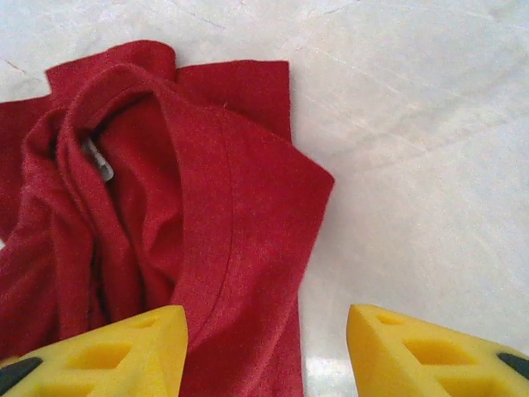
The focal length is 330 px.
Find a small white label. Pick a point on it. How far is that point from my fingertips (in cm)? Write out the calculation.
Where the fingertips would meet: pixel (265, 322), depth: about 9.3 cm
Small white label: pixel (99, 161), depth: about 14.9 cm
Ahead = object depth - fingertip depth = 14.9 - 9.3 = 5.6 cm
Right of the fingertips: about -7.6 cm
Down from the fingertips: about -5.3 cm
Total distance = sqrt(ahead^2 + right^2 + down^2) = sqrt(5.6^2 + (-7.6)^2 + (-5.3)^2) = 10.8 cm
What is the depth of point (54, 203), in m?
0.149
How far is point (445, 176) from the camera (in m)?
0.144
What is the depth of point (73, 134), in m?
0.143
